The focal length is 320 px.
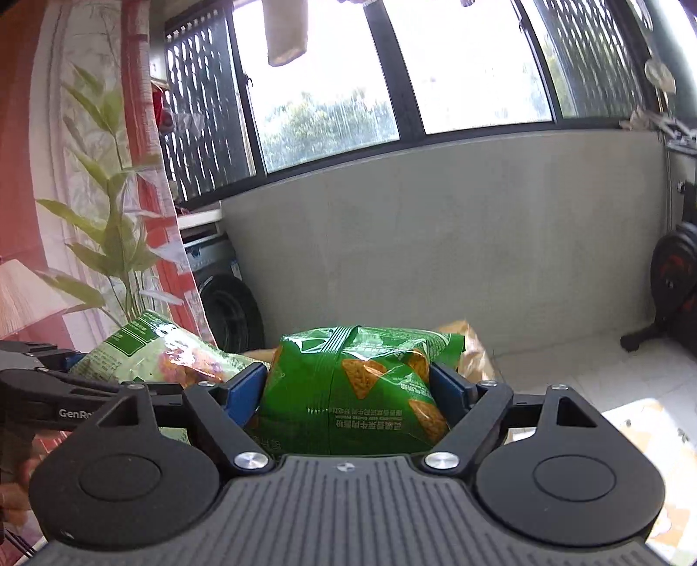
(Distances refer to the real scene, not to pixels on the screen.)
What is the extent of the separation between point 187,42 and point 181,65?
6.70 inches

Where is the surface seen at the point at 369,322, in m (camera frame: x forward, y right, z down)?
(1.461, 0.108, 0.158)

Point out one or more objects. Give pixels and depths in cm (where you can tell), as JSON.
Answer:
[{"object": "leaf-patterned curtain", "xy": [100, 196], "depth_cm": 52.6}, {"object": "pale green snack bag", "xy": [160, 353], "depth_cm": 20.3}, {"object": "bright green chip bag", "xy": [349, 383]}]

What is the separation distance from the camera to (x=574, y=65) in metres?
1.081

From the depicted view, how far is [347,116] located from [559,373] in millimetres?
1498

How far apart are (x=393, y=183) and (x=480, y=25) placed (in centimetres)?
97.5

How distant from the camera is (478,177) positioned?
1209 millimetres

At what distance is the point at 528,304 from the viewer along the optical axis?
4.309 feet

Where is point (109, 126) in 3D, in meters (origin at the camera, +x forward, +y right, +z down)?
(0.533, -0.545, -0.371)

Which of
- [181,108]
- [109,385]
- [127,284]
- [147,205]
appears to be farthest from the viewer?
[181,108]

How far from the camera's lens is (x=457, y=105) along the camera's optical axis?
1.255m

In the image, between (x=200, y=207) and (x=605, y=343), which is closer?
(x=605, y=343)

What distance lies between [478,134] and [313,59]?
33.82 inches

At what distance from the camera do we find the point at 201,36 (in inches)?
53.36

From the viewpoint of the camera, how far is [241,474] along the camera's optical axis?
0.053m

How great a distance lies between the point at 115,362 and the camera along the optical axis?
18.0cm

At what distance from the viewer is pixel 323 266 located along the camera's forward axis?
4.661 feet

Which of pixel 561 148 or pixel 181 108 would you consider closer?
pixel 561 148
